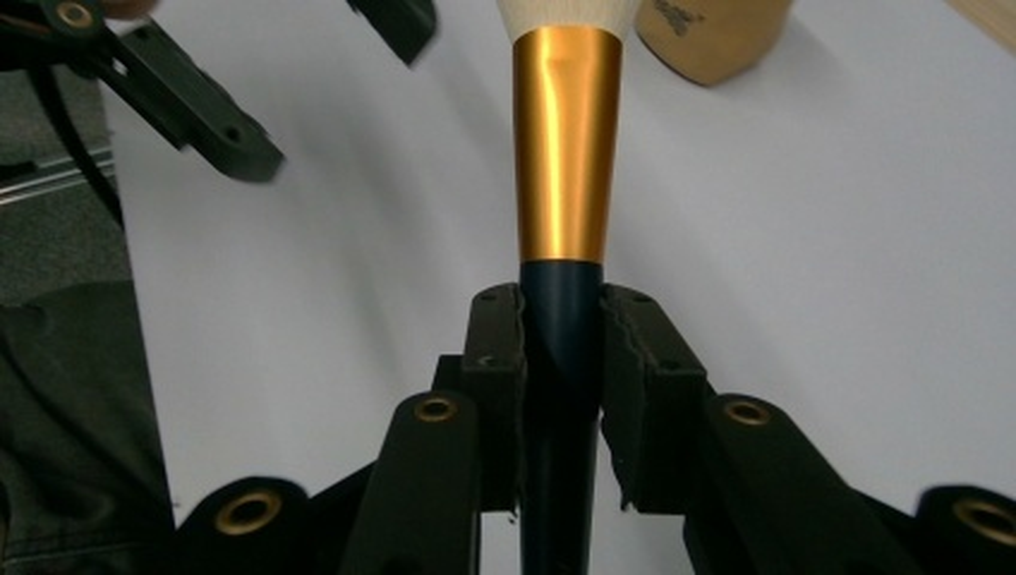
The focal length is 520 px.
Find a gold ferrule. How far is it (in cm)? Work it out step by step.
Pixel: (566, 53)
Edge pixels: (516, 144), (614, 144)
Apparent size = 614 - 516 = 98 px
Actual size ≈ 1.6 cm
Depth = focal length · actual size / apparent size = 520 · 1.6 / 98 = 8.5 cm
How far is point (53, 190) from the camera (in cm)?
92.9
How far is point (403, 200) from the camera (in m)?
0.261
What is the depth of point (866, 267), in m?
0.249
